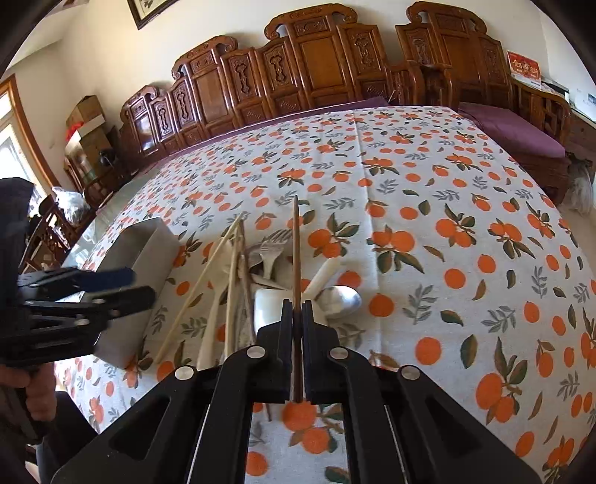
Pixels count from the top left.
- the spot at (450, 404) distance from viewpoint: 4.4 centimetres.
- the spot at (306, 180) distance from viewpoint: 33.2 centimetres.
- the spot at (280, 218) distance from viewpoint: 28.4 centimetres.
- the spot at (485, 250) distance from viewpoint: 16.8 centimetres.
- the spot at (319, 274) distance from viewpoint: 19.9 centimetres.
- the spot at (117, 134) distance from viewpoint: 140.4 centimetres.
